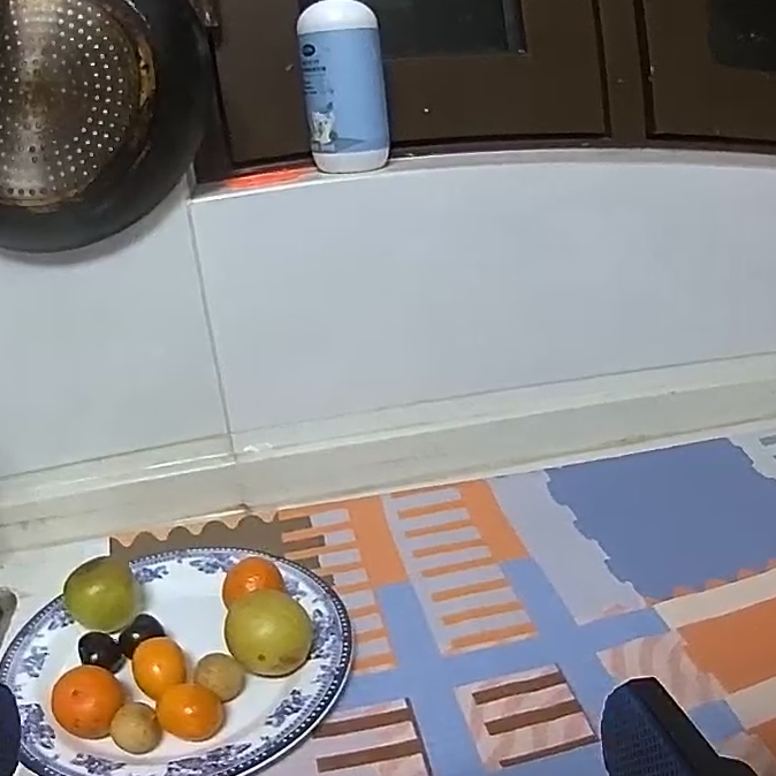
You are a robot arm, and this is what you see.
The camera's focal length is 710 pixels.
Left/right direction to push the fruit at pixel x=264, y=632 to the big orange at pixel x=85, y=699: left.
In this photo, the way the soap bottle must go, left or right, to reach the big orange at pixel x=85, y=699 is left.
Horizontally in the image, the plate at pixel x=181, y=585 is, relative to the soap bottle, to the left.
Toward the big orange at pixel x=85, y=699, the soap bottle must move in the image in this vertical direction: down.
